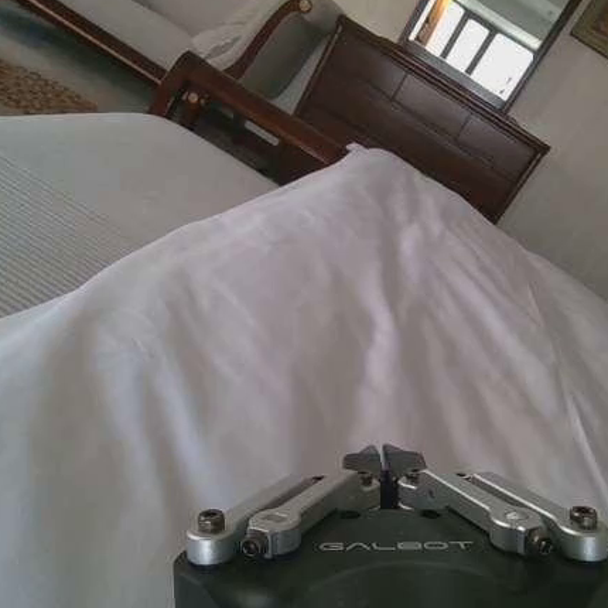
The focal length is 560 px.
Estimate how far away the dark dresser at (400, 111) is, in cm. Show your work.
True size ≈ 113.9 cm
Edges: (319, 67), (525, 179)
Size in the image = √((525 - 319)² + (179 - 67)²) = 234 px
Distance = focal length · true size / size in the image = 560 · 113.9 / 234 = 272.6 cm
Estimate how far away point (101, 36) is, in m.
2.563
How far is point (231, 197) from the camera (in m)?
1.080
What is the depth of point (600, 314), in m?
1.077
